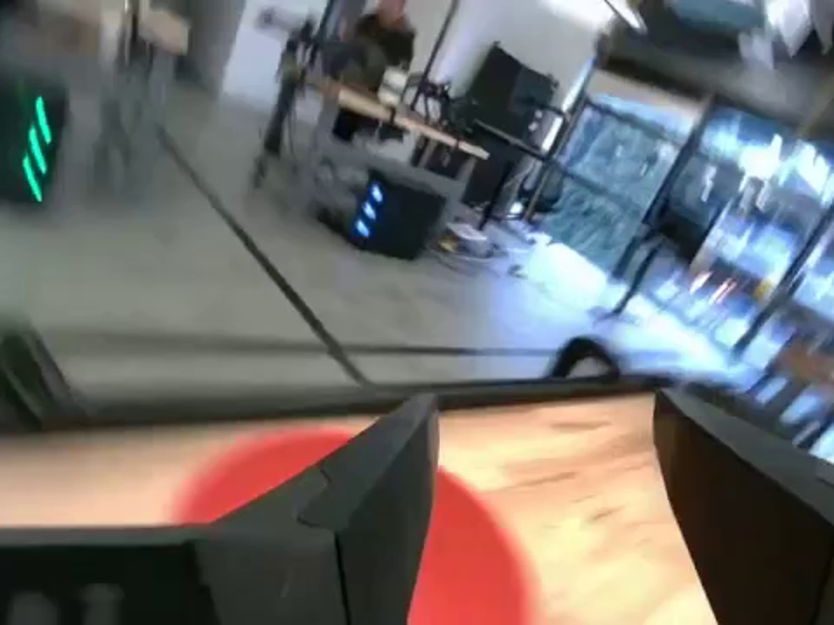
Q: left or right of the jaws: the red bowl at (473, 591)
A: Left
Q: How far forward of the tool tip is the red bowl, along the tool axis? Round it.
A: 11 centimeters
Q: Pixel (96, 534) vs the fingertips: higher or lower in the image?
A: Lower
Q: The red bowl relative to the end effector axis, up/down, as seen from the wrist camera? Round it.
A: 16 centimeters down
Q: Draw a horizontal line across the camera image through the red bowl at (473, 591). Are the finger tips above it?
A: Yes
